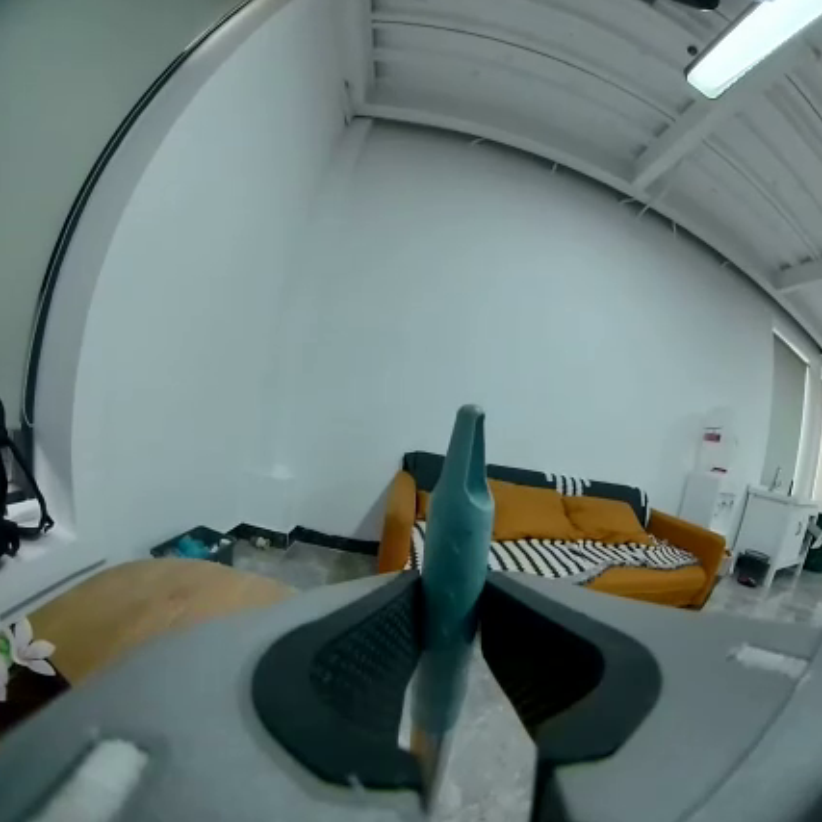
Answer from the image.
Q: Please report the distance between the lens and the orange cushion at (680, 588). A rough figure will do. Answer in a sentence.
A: From the viewpoint of this photo, the orange cushion at (680, 588) is 101 cm away.
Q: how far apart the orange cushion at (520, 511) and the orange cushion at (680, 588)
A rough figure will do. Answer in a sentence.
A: The direct distance between the orange cushion at (520, 511) and the orange cushion at (680, 588) works out to 84 cm.
